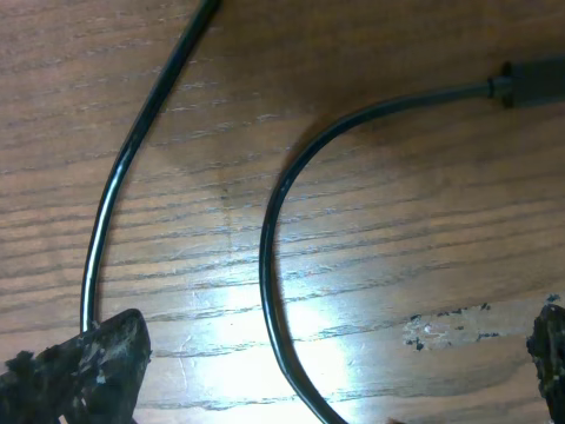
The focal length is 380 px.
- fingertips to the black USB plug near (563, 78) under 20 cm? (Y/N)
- Y
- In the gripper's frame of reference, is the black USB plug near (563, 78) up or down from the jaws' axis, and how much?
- up by 5.9 cm
